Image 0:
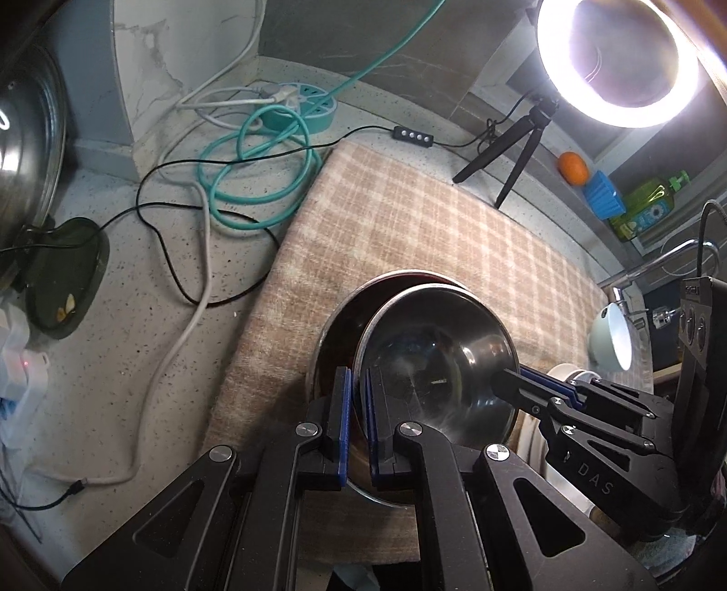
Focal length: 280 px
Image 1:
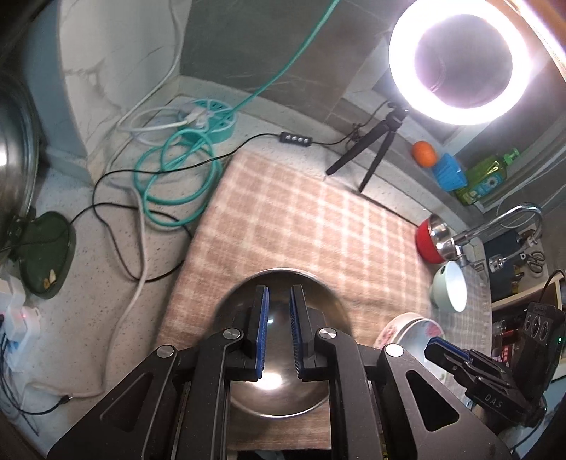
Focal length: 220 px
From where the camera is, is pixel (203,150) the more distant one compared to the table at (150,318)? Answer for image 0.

Yes

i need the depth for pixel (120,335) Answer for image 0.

Approx. 18.1cm

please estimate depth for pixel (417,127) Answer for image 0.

Approx. 40.1cm

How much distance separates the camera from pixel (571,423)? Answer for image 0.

Approx. 9.4cm

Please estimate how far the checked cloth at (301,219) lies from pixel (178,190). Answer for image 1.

Approx. 19.2cm

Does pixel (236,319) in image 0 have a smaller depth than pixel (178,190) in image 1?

Yes

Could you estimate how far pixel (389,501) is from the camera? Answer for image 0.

Approx. 11.6cm

